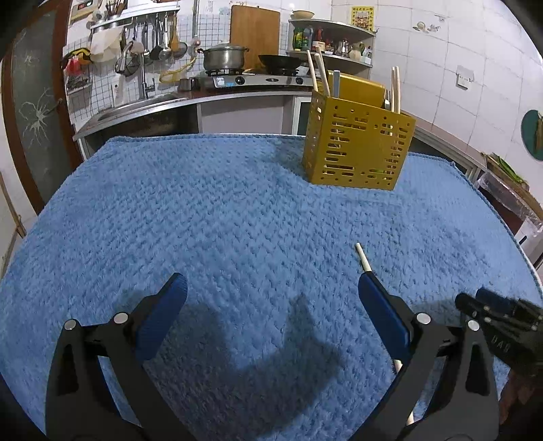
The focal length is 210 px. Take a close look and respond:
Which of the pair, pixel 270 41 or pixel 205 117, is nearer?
pixel 205 117

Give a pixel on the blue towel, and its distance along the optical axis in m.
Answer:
[210,217], 0.229 m

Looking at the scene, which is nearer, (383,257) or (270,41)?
(383,257)

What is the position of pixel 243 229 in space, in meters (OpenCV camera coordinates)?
(-0.029, 0.013, 0.220)

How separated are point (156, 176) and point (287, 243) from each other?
0.226 meters

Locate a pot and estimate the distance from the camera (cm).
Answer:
[224,58], 89.5 cm

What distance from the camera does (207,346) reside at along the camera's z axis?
0.127 meters

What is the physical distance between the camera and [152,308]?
0.232ft

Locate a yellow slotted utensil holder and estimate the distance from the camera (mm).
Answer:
(356, 142), 256 mm

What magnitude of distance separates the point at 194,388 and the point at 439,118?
1839 mm

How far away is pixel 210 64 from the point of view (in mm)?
914

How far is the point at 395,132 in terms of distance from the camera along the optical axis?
0.243m

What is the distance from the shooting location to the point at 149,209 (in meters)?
0.230

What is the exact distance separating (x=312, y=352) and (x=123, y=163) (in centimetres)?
42.0

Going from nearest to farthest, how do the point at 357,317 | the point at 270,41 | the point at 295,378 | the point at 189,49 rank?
the point at 295,378 < the point at 357,317 < the point at 189,49 < the point at 270,41

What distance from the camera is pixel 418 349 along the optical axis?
0.147ft

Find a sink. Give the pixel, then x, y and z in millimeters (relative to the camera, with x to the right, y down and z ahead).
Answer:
(136, 105), at (-727, -598, 840)

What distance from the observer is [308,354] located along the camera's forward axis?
5.04 inches

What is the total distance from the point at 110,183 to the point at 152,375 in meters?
0.300

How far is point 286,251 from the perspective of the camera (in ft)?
0.663

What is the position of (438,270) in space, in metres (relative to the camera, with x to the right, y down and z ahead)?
(0.201, 0.065, 0.186)
